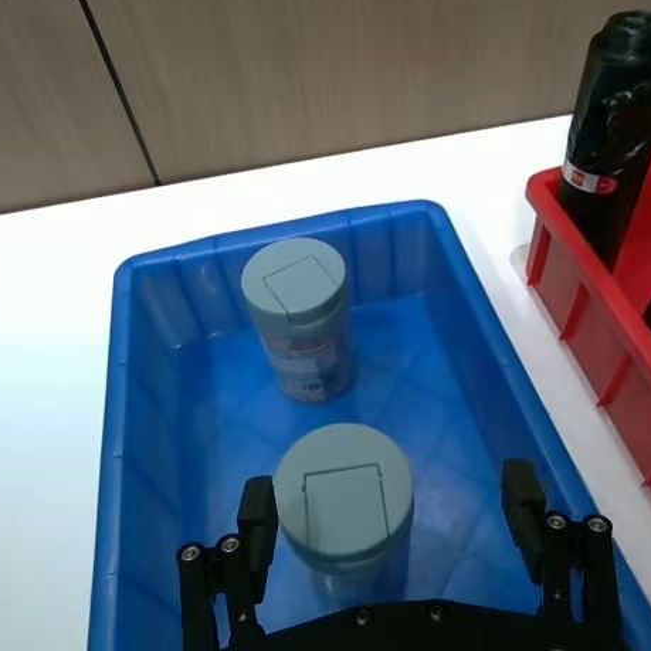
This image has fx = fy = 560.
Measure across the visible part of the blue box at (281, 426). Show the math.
Actual size ≈ 17.0 cm
Opposite edges: (103, 447), (538, 398)
Size in the image = √((538 − 103)² + (447 − 398)²) = 438 px
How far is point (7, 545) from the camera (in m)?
0.26
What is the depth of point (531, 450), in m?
0.22
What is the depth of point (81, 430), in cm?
30.3
